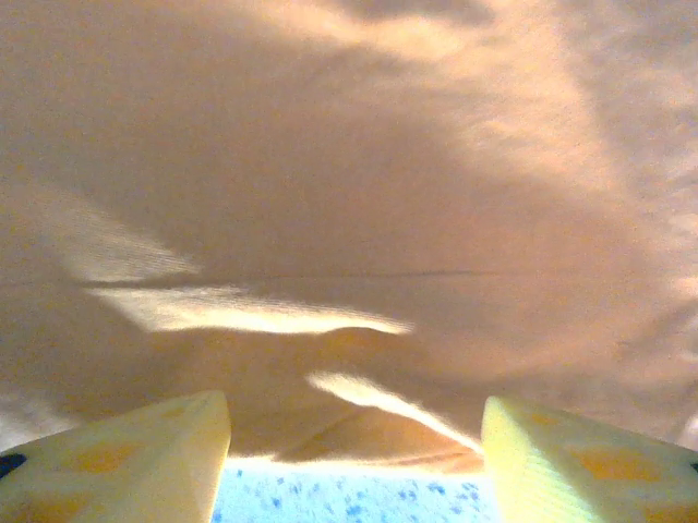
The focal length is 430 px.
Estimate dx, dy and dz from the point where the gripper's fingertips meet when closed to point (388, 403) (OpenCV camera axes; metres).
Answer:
(0.011, 0.009, 0.037)

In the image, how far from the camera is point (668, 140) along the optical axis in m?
0.15

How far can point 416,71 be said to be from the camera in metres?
0.13

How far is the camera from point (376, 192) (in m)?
0.13

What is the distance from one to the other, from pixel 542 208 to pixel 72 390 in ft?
0.48

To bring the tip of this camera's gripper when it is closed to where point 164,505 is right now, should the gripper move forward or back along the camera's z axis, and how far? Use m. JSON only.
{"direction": "back", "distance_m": 0.027}

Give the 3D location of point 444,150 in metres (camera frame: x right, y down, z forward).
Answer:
(0.029, -0.034, 0.130)

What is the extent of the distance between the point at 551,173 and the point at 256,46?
10.0cm

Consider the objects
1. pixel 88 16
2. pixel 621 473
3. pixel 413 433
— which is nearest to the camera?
pixel 621 473

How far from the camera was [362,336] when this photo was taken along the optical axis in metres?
0.13

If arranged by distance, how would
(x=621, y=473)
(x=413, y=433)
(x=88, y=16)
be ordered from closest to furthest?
(x=621, y=473) < (x=88, y=16) < (x=413, y=433)

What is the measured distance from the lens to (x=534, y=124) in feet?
0.45

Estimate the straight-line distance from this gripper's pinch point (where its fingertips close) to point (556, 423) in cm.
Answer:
4.0

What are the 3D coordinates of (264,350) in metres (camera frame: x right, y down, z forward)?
(-0.024, 0.025, 0.119)

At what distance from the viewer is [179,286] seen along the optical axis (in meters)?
0.11

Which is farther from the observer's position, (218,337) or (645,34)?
(645,34)

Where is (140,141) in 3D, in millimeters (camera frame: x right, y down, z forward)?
(-54, -31, 109)

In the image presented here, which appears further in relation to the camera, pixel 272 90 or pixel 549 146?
pixel 549 146

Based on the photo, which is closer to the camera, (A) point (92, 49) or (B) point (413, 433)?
(A) point (92, 49)

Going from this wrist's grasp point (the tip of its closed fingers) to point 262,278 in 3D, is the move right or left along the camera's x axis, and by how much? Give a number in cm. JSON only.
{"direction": "left", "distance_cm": 2.5}

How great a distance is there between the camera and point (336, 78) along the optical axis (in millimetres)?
121

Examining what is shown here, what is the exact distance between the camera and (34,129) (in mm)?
103

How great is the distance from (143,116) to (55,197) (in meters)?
0.03

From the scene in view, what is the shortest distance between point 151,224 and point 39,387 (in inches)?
1.94

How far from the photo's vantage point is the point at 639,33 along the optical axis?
146 mm

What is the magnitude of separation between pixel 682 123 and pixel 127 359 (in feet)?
0.65

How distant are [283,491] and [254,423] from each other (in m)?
0.02
